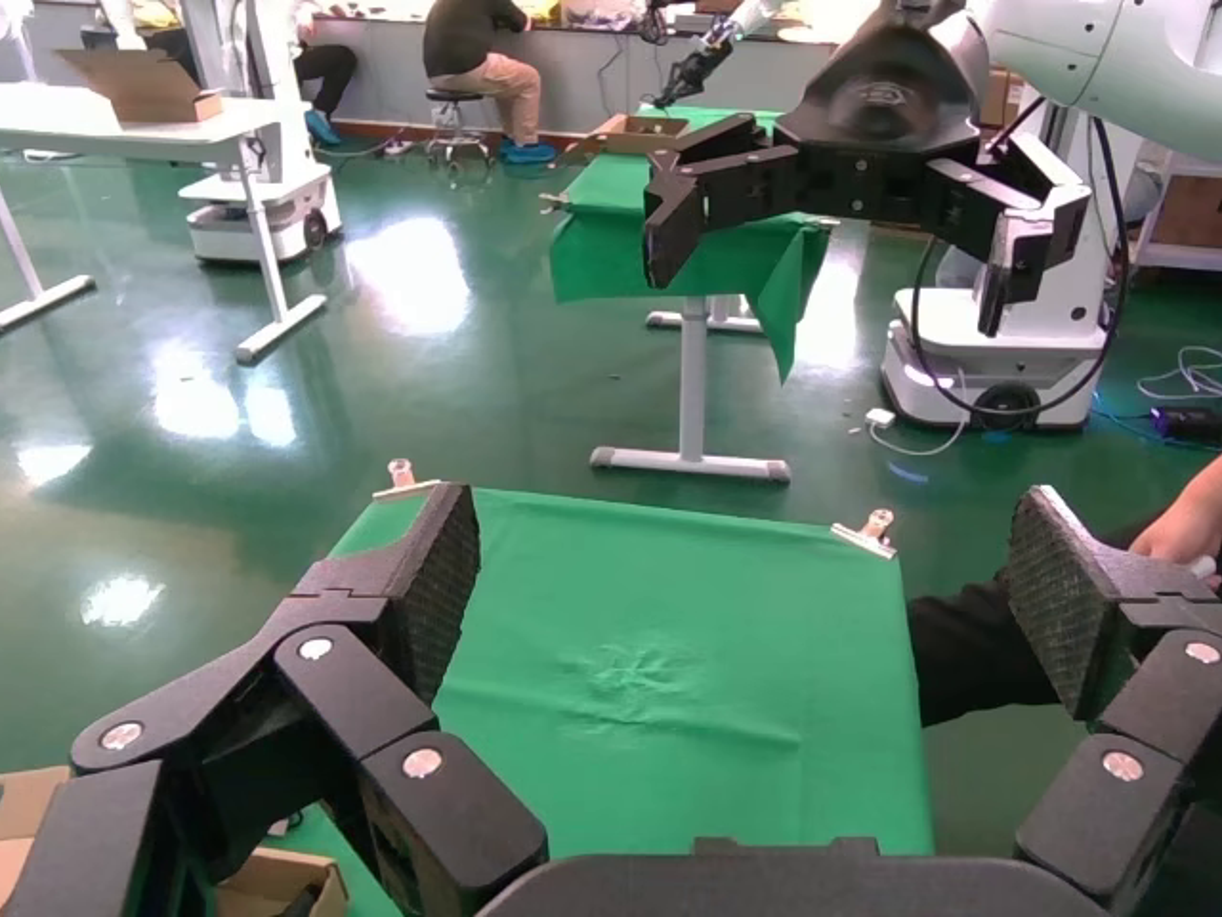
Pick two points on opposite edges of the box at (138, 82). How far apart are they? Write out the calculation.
True span ≈ 20.1 cm
Edges: (138, 50), (138, 121)
Apparent span = 121 - 50 = 71 px
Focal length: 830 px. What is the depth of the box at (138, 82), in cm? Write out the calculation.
Depth = focal length × true span / apparent span = 830 × 20.1 / 71 = 235.0 cm
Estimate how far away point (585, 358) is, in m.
2.850
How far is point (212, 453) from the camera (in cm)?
230.4
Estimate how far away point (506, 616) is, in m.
0.788
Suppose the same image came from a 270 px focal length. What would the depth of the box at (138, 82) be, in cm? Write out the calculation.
Depth = focal length × true span / apparent span = 270 × 20.1 / 71 = 76.4 cm
